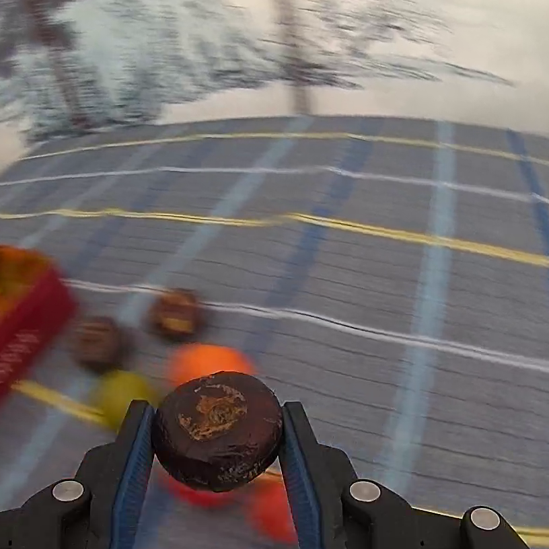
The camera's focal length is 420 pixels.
To get the green fruit @ <120, 387> sliding toward the dark brown wrinkled fruit @ <217, 429>, which side of it do I hit, left or right, camera view?
=> left
If a hook dragged the green fruit @ <120, 387> horizontally until it reached the nearer side edge of the picture, would it move right or left?
=> left
